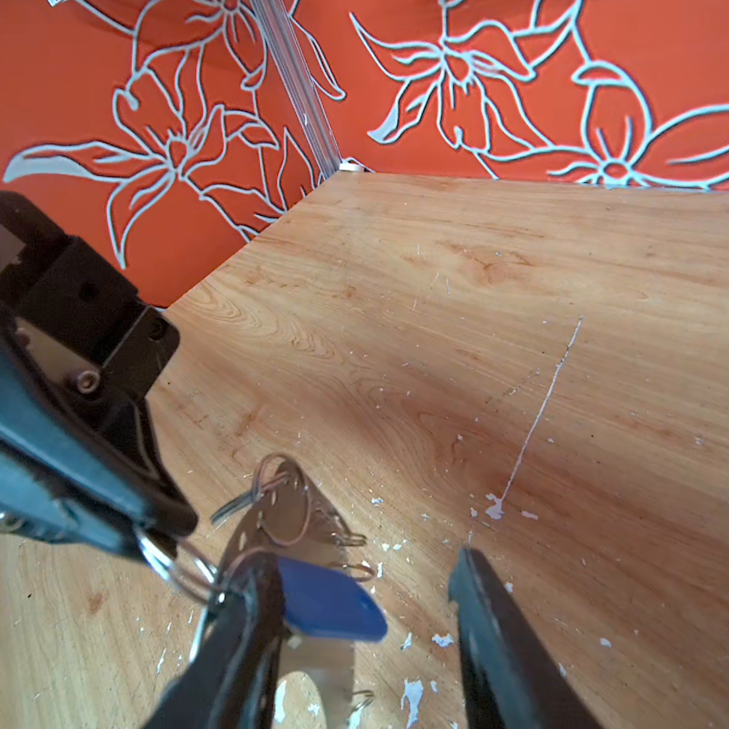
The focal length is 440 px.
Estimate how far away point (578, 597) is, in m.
0.237
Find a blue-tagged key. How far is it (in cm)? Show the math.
Position in the image: (329, 606)
Edges: (322, 637), (337, 570)
Size in pixels = √((337 - 322)² + (637 - 570)²) = 69 px
Physical size ≈ 1.6 cm
Depth = focal length · physical size / size in pixels = 440 · 1.6 / 69 = 10.2 cm
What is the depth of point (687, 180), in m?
0.463
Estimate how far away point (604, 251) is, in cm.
41.9
